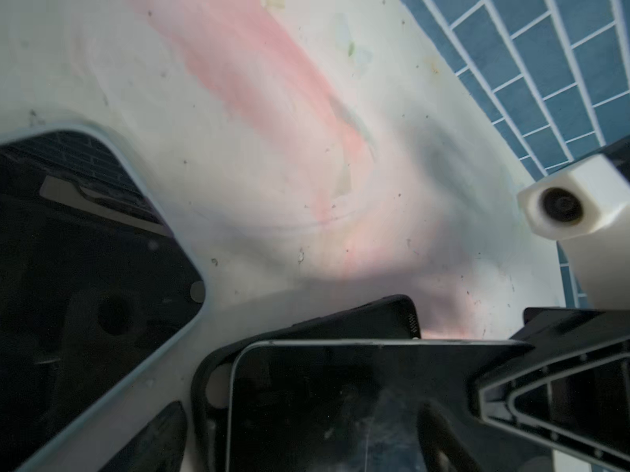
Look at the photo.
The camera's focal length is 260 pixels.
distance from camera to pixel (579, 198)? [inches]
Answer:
Roughly 4.9 inches.
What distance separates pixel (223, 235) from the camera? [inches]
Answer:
Around 4.6 inches.
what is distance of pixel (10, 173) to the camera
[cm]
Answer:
About 7.1 centimetres.
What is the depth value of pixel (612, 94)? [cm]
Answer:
Looks like 41.1 centimetres.
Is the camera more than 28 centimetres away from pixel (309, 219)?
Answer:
nope
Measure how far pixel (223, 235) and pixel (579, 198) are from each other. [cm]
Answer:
I get 15.8 centimetres.
